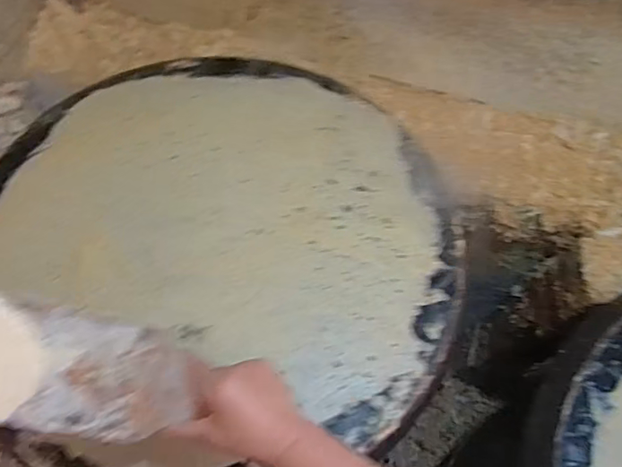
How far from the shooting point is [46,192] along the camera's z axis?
0.67 meters

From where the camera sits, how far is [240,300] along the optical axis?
0.59 meters

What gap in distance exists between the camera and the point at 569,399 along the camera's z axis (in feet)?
1.83

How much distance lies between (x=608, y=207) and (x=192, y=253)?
65.2cm

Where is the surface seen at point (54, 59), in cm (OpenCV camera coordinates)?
(-48.1, -32.4, 95.6)

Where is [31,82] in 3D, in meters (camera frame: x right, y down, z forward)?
(-0.518, -0.278, 0.942)

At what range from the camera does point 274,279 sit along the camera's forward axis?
610mm

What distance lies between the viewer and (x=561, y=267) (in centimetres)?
80.9

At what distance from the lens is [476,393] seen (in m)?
1.30

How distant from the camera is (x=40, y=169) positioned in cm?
69.1

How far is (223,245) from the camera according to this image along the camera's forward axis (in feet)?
2.07

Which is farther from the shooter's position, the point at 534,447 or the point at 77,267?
the point at 77,267

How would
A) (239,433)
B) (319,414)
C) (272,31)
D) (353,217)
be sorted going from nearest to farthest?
(239,433)
(319,414)
(353,217)
(272,31)

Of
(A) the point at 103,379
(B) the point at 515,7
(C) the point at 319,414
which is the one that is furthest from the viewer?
(B) the point at 515,7

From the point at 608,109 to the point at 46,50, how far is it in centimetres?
97.7

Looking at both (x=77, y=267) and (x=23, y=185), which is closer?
(x=77, y=267)

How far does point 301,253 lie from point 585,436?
1.170 feet

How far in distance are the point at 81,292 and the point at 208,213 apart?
0.598 feet

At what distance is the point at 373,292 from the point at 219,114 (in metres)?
0.35

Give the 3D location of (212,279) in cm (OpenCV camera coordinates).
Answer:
(-11.8, 5.5, 60.7)

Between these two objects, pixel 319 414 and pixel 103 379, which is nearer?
pixel 103 379

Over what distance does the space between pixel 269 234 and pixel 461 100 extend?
48.7 centimetres

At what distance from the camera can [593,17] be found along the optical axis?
755mm
